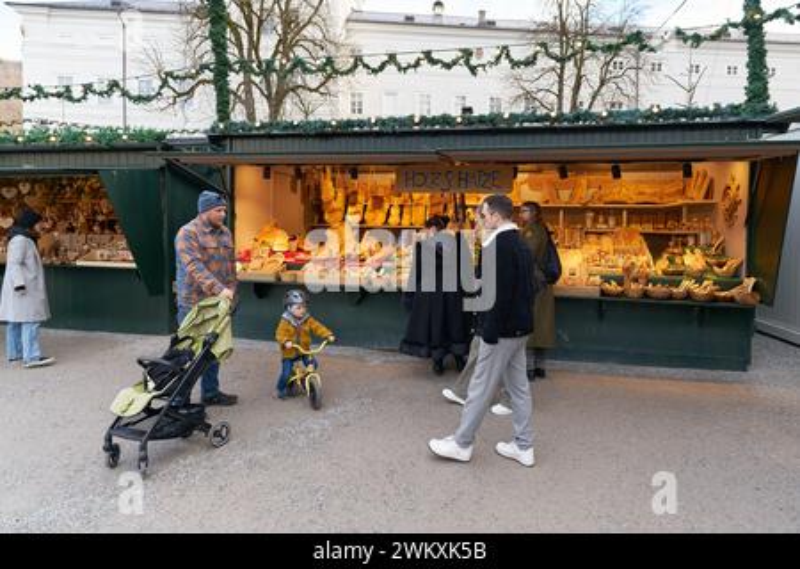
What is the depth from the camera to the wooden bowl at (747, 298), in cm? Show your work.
Edge pixels: (734, 298), (759, 298)
True span parallel to the image plane ~ 27.0 cm
Span in the image = 759 - 734 = 25 px
Focal length ~ 590 px
Depth = focal length * true span / span in the image = 590 * 27.0 / 25 = 637.2 cm
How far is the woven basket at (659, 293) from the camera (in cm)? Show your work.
Edge pixels: (644, 292), (671, 292)
True span parallel to the image plane ~ 31.1 cm
Span in the image = 671 - 644 = 27 px
Depth = focal length * true span / span in the image = 590 * 31.1 / 27 = 679.6 cm
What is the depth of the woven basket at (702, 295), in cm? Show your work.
Edge pixels: (689, 294), (714, 294)
True span parallel to the image plane ~ 28.2 cm
Span in the image = 714 - 689 = 25 px
Depth = focal length * true span / span in the image = 590 * 28.2 / 25 = 665.5 cm
